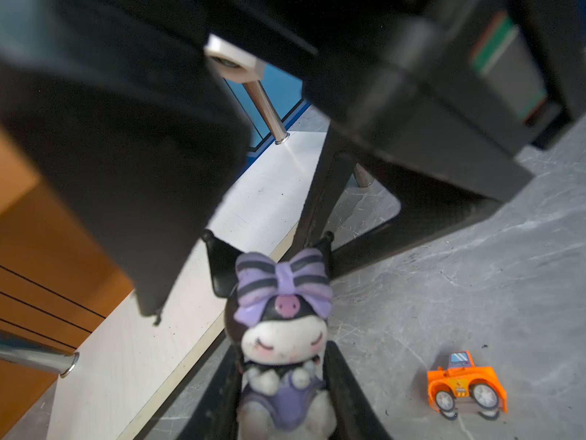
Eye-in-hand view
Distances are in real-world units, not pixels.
* **measured distance the spot at pixel (x=136, y=322) to the spot at pixel (x=258, y=190):** 23.6 cm
* **nearest pick (the spot at pixel (x=258, y=190), the spot at pixel (x=0, y=414)):** the spot at pixel (x=258, y=190)
* **farther one between the spot at pixel (x=424, y=355) and the spot at pixel (x=322, y=355):** the spot at pixel (x=424, y=355)
* **line length the spot at pixel (x=331, y=406) to the spot at pixel (x=564, y=154):** 33.2 cm
* **farther from lens, the spot at pixel (x=331, y=406) or the spot at pixel (x=564, y=154):** the spot at pixel (x=564, y=154)
* **the spot at pixel (x=136, y=322) z-depth:** 32.1 cm
